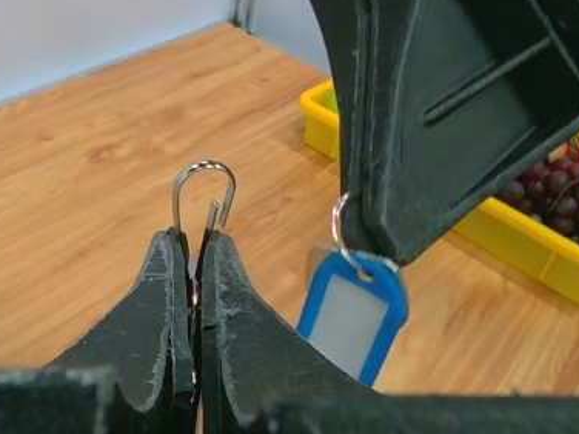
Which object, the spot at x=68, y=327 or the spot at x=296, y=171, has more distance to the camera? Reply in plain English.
The spot at x=296, y=171 is deeper.
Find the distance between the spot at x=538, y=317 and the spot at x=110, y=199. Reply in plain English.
Approximately 42.1 cm.
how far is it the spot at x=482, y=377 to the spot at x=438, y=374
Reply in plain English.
Looks like 3.7 cm.
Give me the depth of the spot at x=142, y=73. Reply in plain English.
Somewhere near 86.5 cm.
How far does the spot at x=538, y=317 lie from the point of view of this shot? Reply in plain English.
The depth is 64.6 cm.
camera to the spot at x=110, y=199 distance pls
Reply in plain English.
Close to 66.2 cm.
